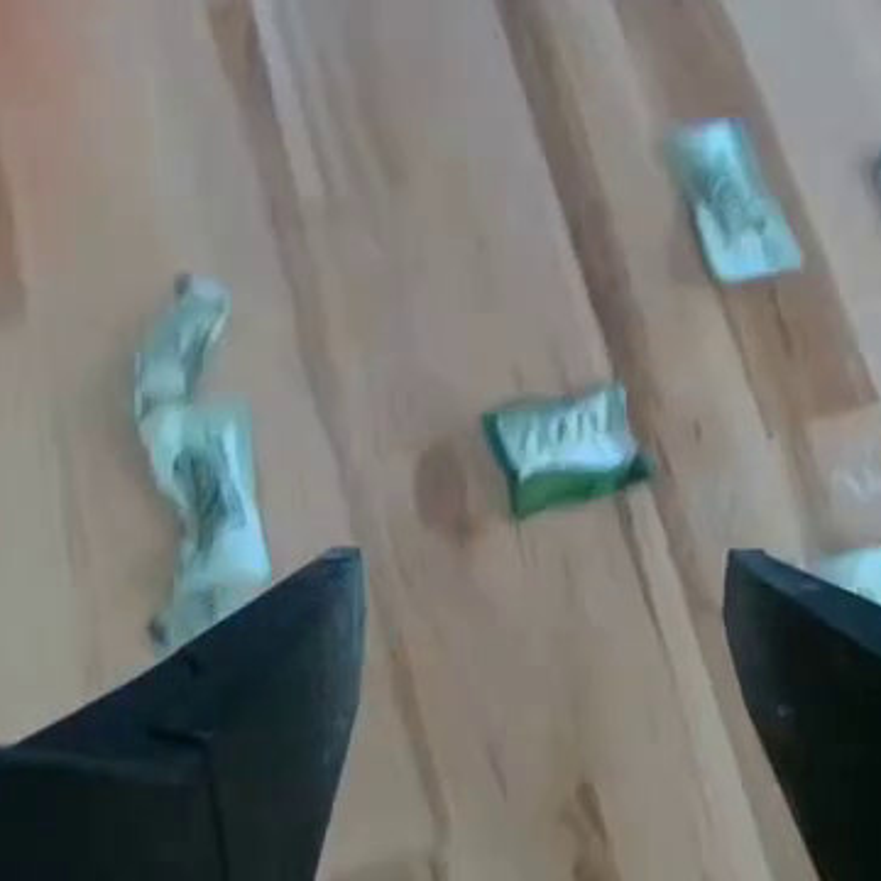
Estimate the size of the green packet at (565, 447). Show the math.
Physical span ≈ 4.5 cm
Opposite edges: (502, 468), (630, 426)
Apparent span = sqrt((630 - 502)^2 + (468 - 426)^2) = 135 px
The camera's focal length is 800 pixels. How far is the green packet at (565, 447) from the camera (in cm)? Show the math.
Depth = focal length * physical span / apparent span = 800 * 4.5 / 135 = 26.7 cm
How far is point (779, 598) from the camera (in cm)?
9.0
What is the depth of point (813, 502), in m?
0.26
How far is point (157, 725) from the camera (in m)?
0.06
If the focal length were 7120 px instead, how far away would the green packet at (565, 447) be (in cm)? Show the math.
Depth = focal length * physical span / apparent span = 7120 * 4.5 / 135 = 237.3 cm
